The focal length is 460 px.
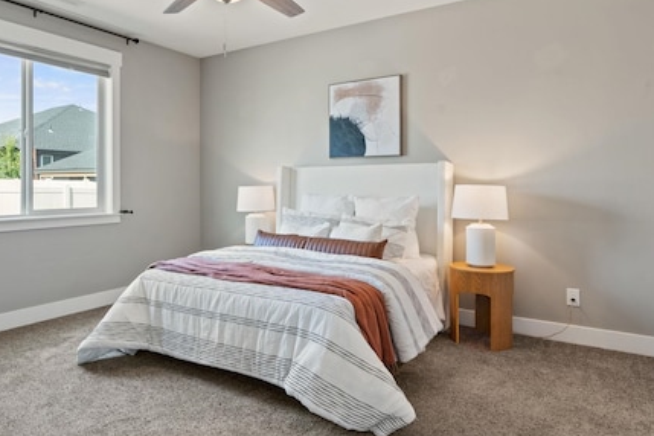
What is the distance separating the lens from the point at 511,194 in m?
3.77

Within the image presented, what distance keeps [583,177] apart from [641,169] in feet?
1.10

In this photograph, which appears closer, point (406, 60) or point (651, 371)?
point (651, 371)

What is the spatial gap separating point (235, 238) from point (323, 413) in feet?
10.6

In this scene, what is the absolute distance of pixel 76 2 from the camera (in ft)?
11.6

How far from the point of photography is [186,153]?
5.16 m

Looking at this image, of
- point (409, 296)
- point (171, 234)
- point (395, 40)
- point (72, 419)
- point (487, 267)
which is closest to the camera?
point (72, 419)

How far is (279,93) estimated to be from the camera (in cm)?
478

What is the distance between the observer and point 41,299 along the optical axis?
3789 mm

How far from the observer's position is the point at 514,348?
137 inches

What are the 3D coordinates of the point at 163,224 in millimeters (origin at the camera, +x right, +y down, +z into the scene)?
(-1794, 70, 4919)

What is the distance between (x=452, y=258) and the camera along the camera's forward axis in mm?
3911

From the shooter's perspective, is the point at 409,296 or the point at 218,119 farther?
the point at 218,119

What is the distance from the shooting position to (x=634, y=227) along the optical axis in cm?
340

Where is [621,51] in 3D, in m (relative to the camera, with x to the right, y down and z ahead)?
(2.02, -1.17, 3.35)

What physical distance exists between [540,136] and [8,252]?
168 inches

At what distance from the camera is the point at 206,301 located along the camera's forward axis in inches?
106

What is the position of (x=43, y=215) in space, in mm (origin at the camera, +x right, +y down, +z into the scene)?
(-2453, -21, 3787)

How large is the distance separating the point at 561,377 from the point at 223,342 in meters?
2.03

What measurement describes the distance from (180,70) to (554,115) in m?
3.74

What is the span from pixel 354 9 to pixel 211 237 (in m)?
2.93

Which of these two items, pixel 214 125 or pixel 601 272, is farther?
pixel 214 125

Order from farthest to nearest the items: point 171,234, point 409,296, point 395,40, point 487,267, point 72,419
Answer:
point 171,234 → point 395,40 → point 487,267 → point 409,296 → point 72,419
